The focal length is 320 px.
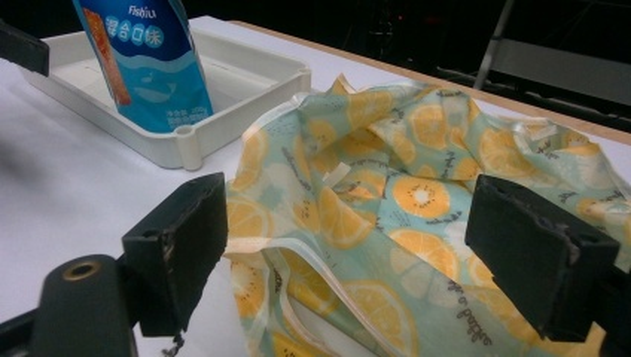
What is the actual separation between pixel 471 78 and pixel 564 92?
47.2 cm

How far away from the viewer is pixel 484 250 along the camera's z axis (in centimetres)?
8.9

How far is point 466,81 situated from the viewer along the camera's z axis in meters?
1.924

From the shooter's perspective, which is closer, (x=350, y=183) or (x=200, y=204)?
(x=200, y=204)

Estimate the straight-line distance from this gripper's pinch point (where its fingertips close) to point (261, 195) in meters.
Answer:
0.062

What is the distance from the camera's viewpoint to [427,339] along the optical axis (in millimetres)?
122

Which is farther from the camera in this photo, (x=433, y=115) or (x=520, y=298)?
(x=433, y=115)

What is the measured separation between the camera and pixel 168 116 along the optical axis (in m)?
0.287

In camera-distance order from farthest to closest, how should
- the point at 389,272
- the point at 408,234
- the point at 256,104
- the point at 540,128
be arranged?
the point at 256,104
the point at 540,128
the point at 408,234
the point at 389,272

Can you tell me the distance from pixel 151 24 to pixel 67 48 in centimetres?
28.8

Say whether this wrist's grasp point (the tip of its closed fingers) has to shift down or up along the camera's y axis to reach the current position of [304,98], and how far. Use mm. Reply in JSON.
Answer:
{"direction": "up", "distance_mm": 59}

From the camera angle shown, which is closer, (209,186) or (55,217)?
(209,186)

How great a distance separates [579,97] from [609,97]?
308 mm

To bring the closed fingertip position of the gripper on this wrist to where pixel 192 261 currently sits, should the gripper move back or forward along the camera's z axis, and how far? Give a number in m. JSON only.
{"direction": "back", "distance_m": 0.039}

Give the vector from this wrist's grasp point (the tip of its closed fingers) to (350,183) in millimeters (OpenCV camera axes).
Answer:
(20, -2, 153)

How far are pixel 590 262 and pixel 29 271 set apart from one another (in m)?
0.270

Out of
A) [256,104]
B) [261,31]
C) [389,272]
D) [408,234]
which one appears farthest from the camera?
[261,31]

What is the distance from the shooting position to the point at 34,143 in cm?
30.2

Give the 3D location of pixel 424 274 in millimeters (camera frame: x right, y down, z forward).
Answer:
(45, 40, 133)

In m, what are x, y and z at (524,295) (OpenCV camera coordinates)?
(0.049, 0.027, 0.075)

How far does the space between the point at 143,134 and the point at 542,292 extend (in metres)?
0.268

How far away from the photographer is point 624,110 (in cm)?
154.2

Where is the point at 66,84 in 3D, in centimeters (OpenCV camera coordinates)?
(-24.8, -9.4, 32.0)

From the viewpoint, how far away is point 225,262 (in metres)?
0.209

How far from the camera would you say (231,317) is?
7.12 inches

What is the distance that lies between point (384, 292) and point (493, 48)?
170.1 centimetres

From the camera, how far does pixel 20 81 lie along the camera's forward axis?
0.399 m
